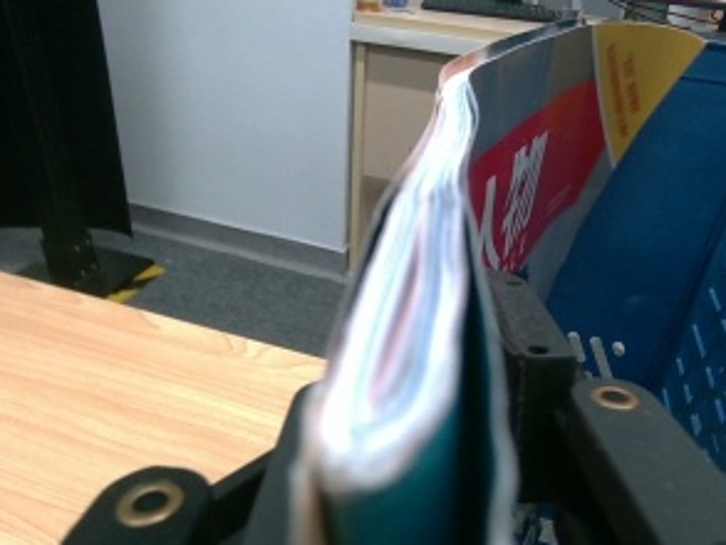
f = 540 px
(1) In this picture, how far from the camera is pixel (x=6, y=499)?
Solution: 33 cm
(2) Now find how far pixel (x=454, y=40) is from pixel (x=251, y=268).
Solution: 86 cm
(3) farther from camera: pixel (x=251, y=268) or pixel (x=610, y=459)?
Solution: pixel (x=251, y=268)
(4) How far apart are pixel (x=6, y=499) and pixel (x=283, y=343) in real space, point to point?
Solution: 103 cm
(5) Work out how far pixel (x=454, y=40) is from the camera's viewpoint.
Solution: 123 cm
(6) Say which is more distant from the camera: pixel (x=434, y=82) or pixel (x=211, y=293).
Solution: pixel (x=211, y=293)
(7) Give me the depth of pixel (x=283, y=343).
Solution: 135 cm
